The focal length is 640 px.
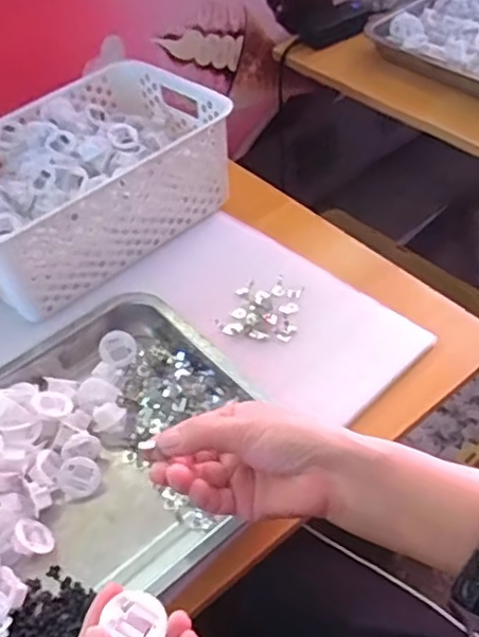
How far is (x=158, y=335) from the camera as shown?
0.645 metres

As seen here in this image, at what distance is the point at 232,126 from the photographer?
3.559ft

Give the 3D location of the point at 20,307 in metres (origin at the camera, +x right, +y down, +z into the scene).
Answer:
(-0.226, -0.007, 0.672)

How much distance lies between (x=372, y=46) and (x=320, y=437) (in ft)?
2.294

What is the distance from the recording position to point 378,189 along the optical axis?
127.0cm

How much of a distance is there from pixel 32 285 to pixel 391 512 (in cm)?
43.0

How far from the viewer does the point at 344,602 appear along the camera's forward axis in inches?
19.52

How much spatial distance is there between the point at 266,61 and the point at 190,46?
138 mm

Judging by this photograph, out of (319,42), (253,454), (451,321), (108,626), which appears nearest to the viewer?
(108,626)

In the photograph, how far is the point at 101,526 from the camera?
1.710ft

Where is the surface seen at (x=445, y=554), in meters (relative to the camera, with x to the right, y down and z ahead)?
(0.130, 0.151, 0.393)

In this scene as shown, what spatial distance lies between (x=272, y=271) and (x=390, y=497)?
34.5 centimetres

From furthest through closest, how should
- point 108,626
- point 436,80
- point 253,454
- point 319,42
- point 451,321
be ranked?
point 319,42 → point 436,80 → point 451,321 → point 253,454 → point 108,626

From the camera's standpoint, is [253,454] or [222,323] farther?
[222,323]

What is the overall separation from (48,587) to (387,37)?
2.665 feet

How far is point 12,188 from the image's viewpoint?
69.9 cm

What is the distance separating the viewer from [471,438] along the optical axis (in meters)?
0.891

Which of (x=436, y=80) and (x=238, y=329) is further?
(x=436, y=80)

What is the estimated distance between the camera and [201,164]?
0.739 meters

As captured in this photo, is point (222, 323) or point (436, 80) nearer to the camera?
point (222, 323)

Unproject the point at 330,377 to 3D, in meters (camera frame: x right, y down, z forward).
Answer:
(0.085, 0.059, 0.606)

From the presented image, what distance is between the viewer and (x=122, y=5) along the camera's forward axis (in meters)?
0.864

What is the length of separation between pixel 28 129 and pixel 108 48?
19.8 cm
